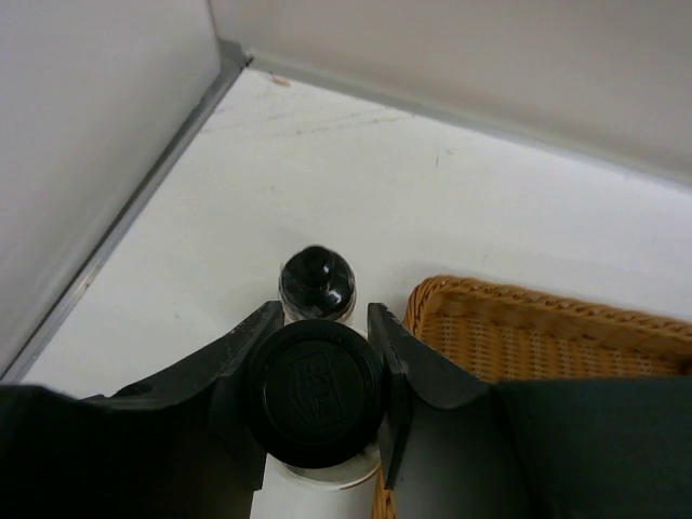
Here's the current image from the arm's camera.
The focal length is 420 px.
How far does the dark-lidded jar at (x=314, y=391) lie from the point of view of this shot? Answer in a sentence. That's 9.2 centimeters.
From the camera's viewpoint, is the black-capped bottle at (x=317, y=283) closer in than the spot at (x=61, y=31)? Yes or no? Yes
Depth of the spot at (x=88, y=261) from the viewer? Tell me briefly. Roughly 49.0 centimeters.
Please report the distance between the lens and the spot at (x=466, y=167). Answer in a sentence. Its depth is about 50.8 centimeters.
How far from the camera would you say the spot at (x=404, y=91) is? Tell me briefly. Estimated at 56.4 centimeters.
